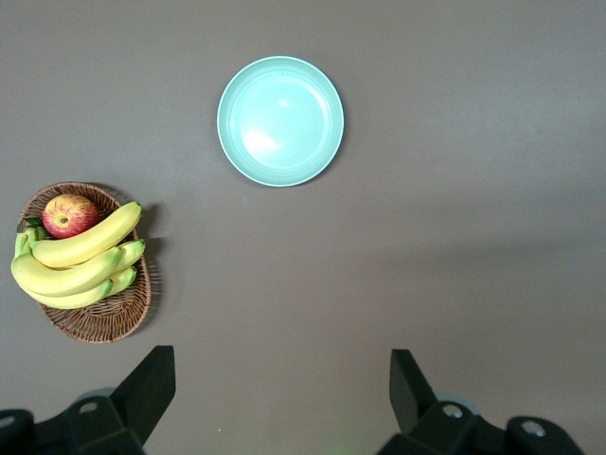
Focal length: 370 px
The true width of the mint-green plate near (280, 120) is 7.8 in.
The distance from the mint-green plate near (280, 120) to the wicker basket near (95, 327) is 19.0 in.
From the viewpoint of this photo, the wicker basket near (95, 327) is 25.2 in away.
From the viewpoint of this photo, the mint-green plate near (280, 120) is 23.2 in away.
